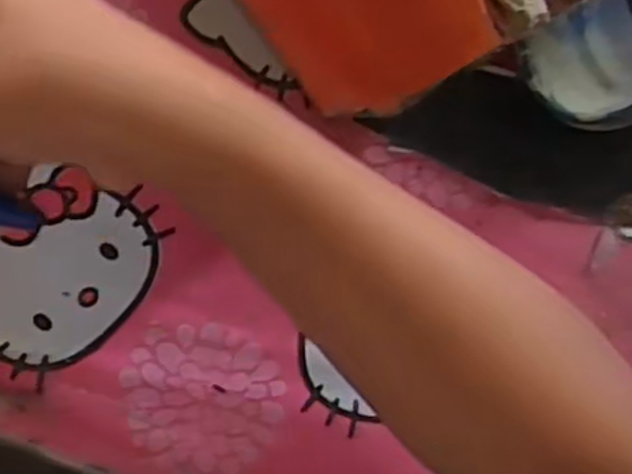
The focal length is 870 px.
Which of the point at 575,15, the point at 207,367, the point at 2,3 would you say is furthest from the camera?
the point at 575,15

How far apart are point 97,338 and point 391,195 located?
5.59 inches

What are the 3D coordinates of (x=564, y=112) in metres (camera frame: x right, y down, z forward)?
(0.103, -0.052, 0.378)

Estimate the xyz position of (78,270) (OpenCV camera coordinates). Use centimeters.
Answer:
(-9.7, 1.3, 34.4)

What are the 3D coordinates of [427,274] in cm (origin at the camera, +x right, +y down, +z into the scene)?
(3.3, 1.1, 27.1)

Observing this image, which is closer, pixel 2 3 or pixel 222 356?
pixel 2 3

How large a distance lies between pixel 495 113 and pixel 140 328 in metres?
0.18

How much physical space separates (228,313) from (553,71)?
0.567ft

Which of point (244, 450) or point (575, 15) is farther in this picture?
point (575, 15)

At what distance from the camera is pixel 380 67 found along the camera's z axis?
35.7 cm

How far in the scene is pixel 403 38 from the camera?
1.096 ft

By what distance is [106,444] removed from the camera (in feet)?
1.12

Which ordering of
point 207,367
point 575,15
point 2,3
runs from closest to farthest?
point 2,3 → point 207,367 → point 575,15

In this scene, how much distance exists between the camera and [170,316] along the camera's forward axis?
1.156ft

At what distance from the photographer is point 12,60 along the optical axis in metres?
0.23

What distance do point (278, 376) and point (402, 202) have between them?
4.73 inches

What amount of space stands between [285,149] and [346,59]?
0.12 metres

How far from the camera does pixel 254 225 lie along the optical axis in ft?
0.88

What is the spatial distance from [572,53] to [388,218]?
165mm

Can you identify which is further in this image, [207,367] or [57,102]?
[207,367]

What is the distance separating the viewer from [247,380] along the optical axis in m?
0.36

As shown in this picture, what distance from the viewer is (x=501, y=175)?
394mm

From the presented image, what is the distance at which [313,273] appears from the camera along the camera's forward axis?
279 millimetres
